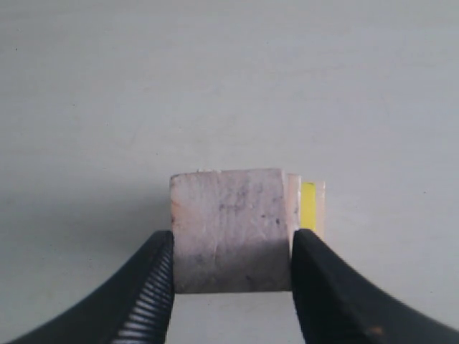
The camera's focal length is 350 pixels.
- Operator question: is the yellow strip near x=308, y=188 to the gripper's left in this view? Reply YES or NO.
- NO
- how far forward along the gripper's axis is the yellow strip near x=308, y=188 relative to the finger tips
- 0.090 meters along the approach axis.
